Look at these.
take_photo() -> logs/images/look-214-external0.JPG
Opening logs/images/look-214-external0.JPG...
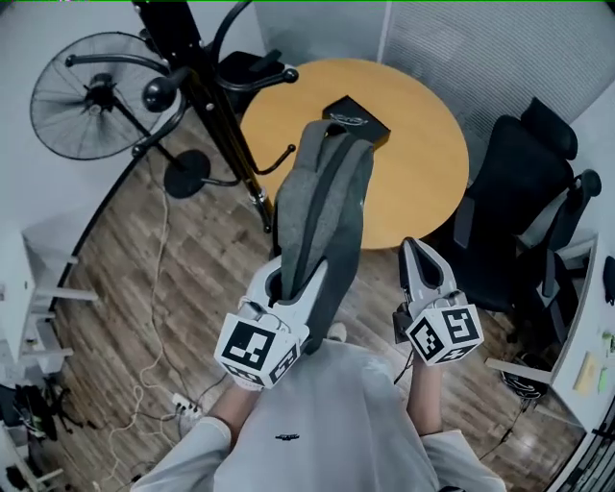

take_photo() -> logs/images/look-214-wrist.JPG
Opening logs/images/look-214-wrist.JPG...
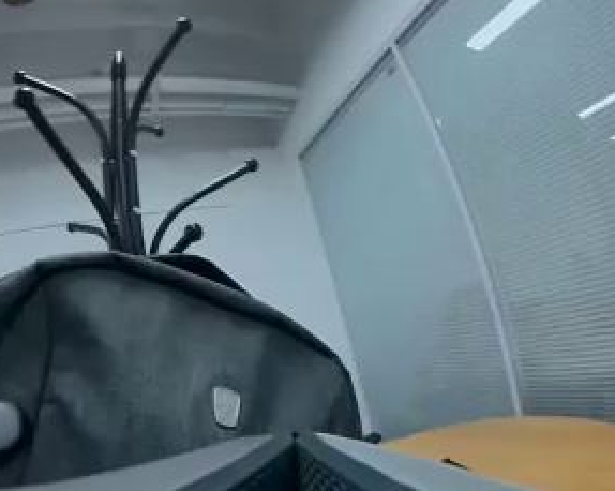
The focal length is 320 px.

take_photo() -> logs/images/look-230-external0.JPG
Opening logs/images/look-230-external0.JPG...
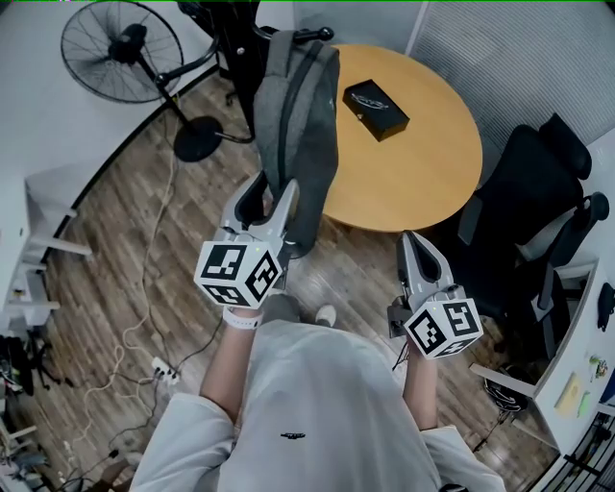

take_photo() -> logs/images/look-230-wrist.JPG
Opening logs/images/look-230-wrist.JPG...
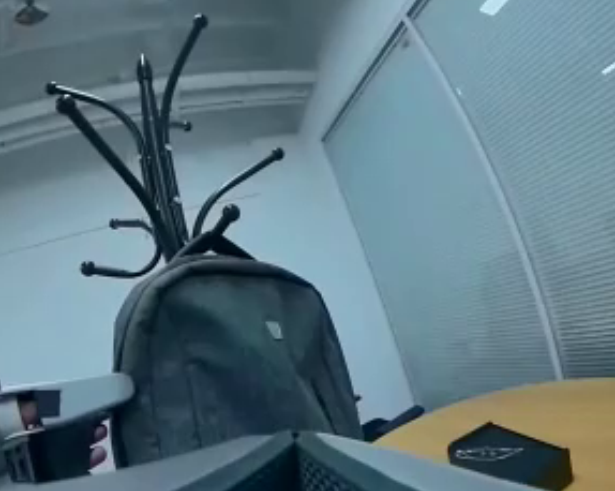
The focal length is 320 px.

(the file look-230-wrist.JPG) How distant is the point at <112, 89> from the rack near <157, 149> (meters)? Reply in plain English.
Straight-line distance, the rack near <157, 149> to the point at <112, 89>: 1.73 meters.

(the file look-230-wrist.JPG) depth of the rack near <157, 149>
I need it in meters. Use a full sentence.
Looking through the camera, the rack near <157, 149> is about 0.47 meters away.

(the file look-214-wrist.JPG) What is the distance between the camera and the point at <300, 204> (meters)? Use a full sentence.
Measured from the camera, the point at <300, 204> is 2.30 meters away.

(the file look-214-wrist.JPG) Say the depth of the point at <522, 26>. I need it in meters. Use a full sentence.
The photo places the point at <522, 26> at a depth of 0.91 meters.

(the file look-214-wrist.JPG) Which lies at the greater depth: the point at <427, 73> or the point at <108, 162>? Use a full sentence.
Between the point at <427, 73> and the point at <108, 162>, the greater distance from the camera belongs to the point at <427, 73>.

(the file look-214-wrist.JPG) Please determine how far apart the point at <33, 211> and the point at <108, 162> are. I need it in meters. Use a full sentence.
A string stretched from the point at <33, 211> to the point at <108, 162> would measure 1.95 meters.

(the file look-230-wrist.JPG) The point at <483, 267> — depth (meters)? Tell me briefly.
The point at <483, 267> is at a depth of 1.32 meters.

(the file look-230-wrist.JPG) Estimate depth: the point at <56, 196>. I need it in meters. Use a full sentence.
Seen from the camera, the point at <56, 196> lies at a depth of 1.90 meters.

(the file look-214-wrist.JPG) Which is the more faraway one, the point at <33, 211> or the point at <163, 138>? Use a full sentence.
Checking the point at <33, 211> against the point at <163, 138>, the farther from the camera turns out to be the point at <163, 138>.

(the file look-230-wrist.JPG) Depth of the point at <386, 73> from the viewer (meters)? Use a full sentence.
The camera's distance to the point at <386, 73> comes out to 1.60 meters.

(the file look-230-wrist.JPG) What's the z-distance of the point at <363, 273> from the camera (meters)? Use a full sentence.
In camera coordinates, the point at <363, 273> has a depth of 2.12 meters.

